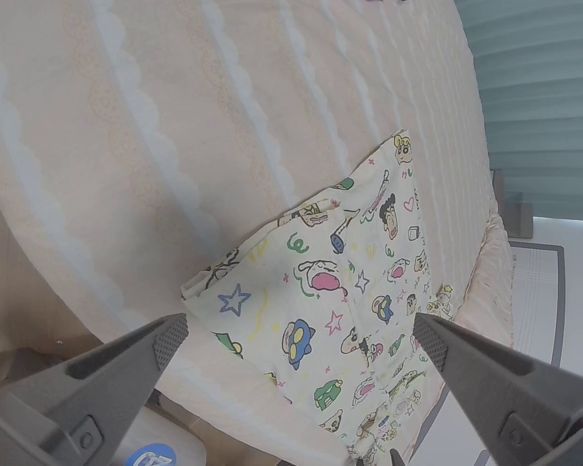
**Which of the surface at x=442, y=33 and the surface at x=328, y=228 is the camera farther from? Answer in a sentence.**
The surface at x=442, y=33 is more distant.

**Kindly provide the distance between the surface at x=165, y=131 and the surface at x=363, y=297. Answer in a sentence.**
It's about 10.6 inches.

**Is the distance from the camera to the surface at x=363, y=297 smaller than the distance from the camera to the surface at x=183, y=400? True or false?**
false

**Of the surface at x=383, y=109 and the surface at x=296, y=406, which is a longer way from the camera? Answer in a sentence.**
The farther one is the surface at x=383, y=109.

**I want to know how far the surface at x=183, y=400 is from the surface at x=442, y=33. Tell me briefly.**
Just about 36.1 inches.

